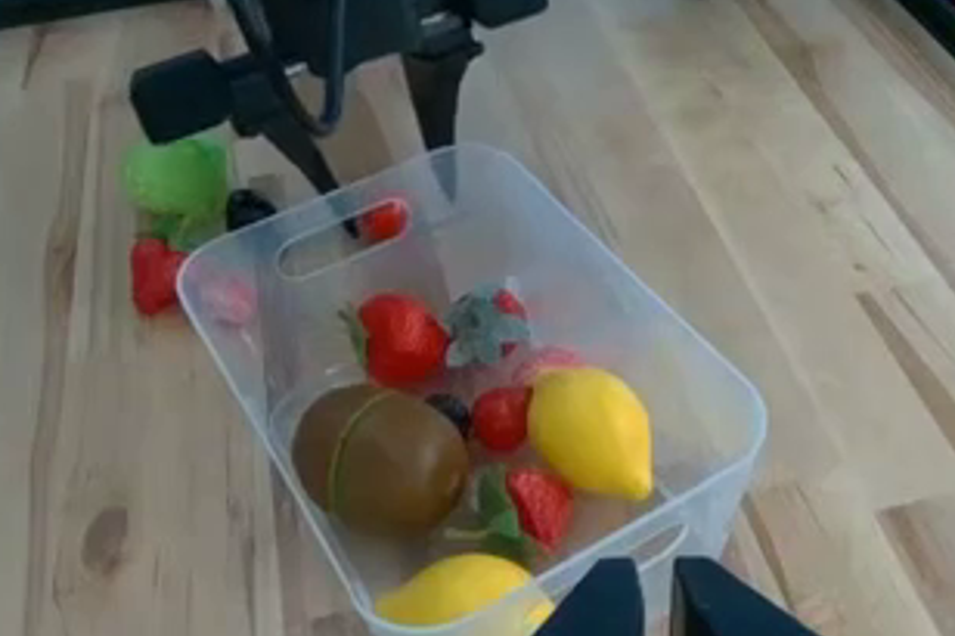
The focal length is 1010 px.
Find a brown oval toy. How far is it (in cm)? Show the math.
Position in the image: (379, 451)
Opposite edges: (345, 518), (414, 397)
Size in the image = sqrt((414 - 345)^2 + (518 - 397)^2) = 139 px
Real size: about 4.9 cm
Depth = focal length * real size / size in the image = 1010 * 4.9 / 139 = 35.6 cm
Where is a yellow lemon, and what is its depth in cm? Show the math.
Position in the image: (587, 411)
Opposite edges: (590, 367), (590, 491)
Size in the image = 491 - 367 = 124 px
Real size: about 4.1 cm
Depth = focal length * real size / size in the image = 1010 * 4.1 / 124 = 33.4 cm
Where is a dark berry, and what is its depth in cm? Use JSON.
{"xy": [441, 404], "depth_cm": 38.8}
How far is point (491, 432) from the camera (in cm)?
37.4
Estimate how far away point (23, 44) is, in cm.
64.7
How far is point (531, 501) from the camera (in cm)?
34.0
